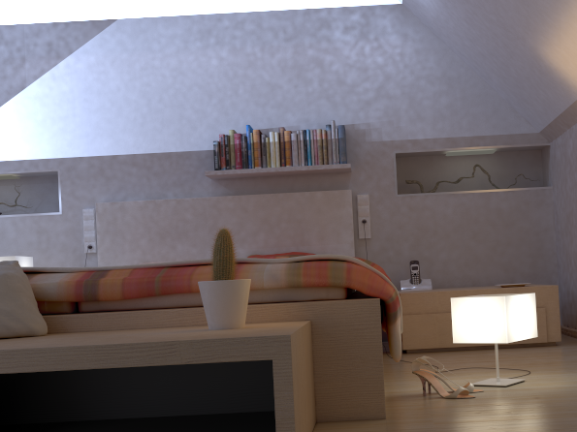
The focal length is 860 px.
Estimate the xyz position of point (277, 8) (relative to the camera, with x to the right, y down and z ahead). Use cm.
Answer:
(-6, -136, 574)

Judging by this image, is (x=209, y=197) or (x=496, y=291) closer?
(x=496, y=291)

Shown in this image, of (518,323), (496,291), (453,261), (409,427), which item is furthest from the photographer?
(453,261)

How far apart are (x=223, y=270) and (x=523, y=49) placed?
111 inches

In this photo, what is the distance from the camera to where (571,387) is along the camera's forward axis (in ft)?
9.54

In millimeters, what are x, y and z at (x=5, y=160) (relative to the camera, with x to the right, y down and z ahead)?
(-1843, -360, 5847)

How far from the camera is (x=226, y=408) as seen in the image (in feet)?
8.10

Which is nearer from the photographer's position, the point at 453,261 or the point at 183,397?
the point at 183,397

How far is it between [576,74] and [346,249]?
6.23ft

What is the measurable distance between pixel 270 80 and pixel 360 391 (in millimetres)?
3495

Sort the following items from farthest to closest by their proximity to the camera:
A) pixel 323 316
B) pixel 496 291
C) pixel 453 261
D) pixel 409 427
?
1. pixel 453 261
2. pixel 496 291
3. pixel 323 316
4. pixel 409 427

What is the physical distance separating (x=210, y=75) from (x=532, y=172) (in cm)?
226

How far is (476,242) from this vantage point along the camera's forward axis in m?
5.51

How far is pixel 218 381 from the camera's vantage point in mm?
2478

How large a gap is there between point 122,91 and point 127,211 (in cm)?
81

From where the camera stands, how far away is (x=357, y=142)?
18.5 ft

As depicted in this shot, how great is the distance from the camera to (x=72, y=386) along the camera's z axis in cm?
252

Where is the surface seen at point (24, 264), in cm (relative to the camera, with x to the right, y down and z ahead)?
(-159, 30, 536)

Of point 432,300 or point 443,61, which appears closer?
point 432,300

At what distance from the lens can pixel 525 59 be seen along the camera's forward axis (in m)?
4.64

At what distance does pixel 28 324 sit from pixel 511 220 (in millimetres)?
3721

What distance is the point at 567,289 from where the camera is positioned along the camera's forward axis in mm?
5175

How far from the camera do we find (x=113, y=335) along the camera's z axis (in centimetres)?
232
